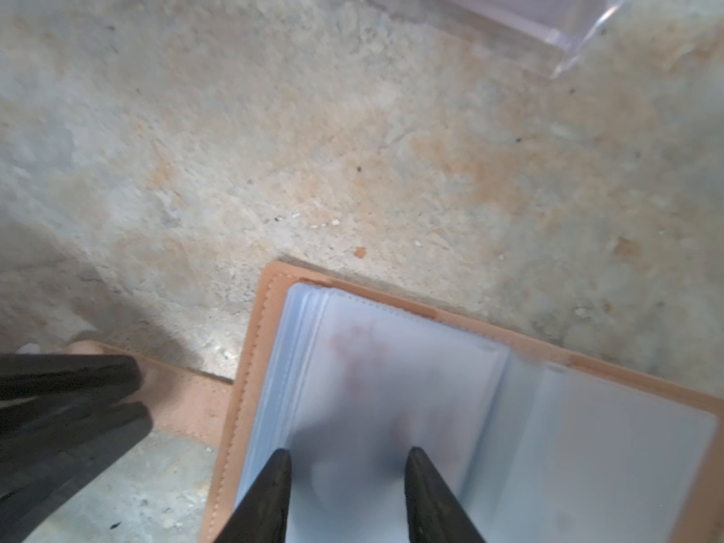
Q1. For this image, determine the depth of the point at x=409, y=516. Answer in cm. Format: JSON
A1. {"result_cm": 8.6}

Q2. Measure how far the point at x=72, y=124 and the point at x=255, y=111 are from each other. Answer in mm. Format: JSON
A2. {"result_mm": 59}

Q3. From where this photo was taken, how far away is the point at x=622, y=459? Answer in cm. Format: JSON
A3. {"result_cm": 9.7}

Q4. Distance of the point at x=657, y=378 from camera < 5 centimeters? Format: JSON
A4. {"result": false}

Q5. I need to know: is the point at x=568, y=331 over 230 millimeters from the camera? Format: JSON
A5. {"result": false}

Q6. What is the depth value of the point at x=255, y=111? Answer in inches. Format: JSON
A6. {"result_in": 3.9}

